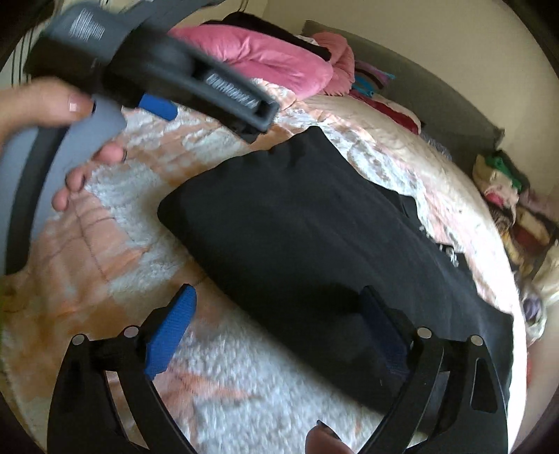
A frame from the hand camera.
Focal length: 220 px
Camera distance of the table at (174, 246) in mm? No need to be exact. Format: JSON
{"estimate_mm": null}
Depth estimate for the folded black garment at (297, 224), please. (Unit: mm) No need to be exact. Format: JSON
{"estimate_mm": 144}
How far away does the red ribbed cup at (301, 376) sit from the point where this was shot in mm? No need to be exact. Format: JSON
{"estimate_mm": null}
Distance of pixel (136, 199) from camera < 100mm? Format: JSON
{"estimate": false}
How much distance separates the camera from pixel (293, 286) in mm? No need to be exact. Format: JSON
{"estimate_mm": 116}
